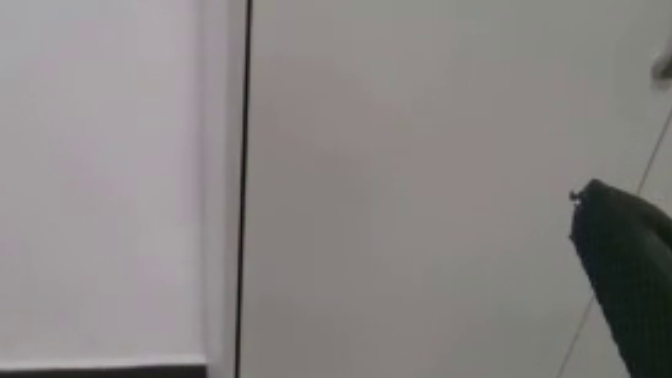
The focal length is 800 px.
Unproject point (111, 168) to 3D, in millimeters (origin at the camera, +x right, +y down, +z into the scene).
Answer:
(-196, -19, 680)

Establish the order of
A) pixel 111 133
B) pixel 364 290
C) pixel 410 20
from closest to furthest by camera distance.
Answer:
pixel 410 20
pixel 364 290
pixel 111 133

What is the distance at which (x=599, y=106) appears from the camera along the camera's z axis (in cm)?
43.9

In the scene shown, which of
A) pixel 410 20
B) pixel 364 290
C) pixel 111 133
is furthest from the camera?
pixel 111 133

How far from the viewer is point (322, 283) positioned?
1.558ft

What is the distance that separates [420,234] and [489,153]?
6.1 centimetres

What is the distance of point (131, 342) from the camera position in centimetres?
80.4

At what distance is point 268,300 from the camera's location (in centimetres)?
47.4

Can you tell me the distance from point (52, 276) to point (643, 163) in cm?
52.0

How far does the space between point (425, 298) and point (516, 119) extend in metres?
0.130

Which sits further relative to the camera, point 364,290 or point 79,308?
point 79,308

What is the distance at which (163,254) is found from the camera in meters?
0.745

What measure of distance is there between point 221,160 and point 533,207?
181 millimetres

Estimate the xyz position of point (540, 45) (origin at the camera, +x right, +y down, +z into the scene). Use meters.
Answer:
(0.095, -0.068, 0.408)

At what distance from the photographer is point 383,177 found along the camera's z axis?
0.435 meters

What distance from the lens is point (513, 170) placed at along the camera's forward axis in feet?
1.483

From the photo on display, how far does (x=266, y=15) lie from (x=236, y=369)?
9.66 inches

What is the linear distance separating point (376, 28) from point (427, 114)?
0.059m

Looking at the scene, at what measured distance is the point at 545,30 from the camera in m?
0.404

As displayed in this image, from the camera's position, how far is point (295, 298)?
478 millimetres

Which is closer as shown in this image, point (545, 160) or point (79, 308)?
point (545, 160)

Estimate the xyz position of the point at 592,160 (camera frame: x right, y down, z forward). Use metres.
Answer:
(0.135, -0.014, 0.460)

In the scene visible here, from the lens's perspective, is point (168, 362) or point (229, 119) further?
point (168, 362)
